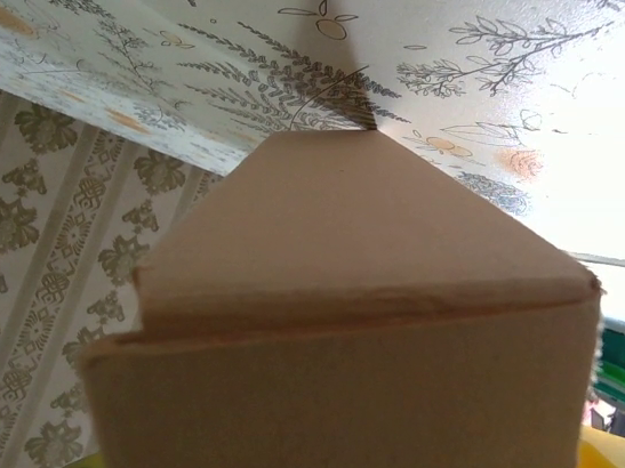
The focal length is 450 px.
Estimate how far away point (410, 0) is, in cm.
8.6
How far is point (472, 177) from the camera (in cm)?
19.2
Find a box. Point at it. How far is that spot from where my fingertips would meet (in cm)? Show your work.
Where the fingertips would meet: pixel (366, 413), depth: about 9.3 cm
Box: pixel (353, 352), depth: about 4.5 cm
Forward = object depth - fingertip depth = 4.5 - 9.3 = -4.8 cm
Right of the fingertips: about -0.2 cm
Down from the fingertips: about -2.5 cm
Total distance = sqrt(forward^2 + right^2 + down^2) = sqrt((-4.8)^2 + (-0.2)^2 + (-2.5)^2) = 5.4 cm
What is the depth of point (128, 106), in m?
0.314
